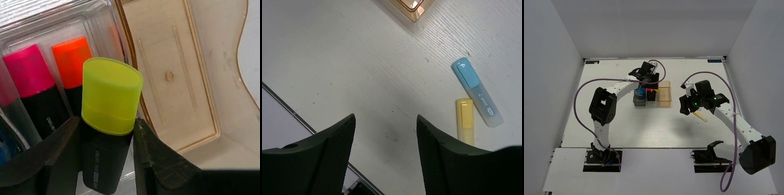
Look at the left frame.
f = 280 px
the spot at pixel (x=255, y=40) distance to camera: 25.5 cm.
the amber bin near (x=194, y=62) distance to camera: 24.3 cm.
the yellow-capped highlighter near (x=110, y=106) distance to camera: 12.5 cm.
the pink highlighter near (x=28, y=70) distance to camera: 19.2 cm.
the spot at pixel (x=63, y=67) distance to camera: 19.9 cm.
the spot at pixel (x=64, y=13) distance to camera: 20.4 cm.
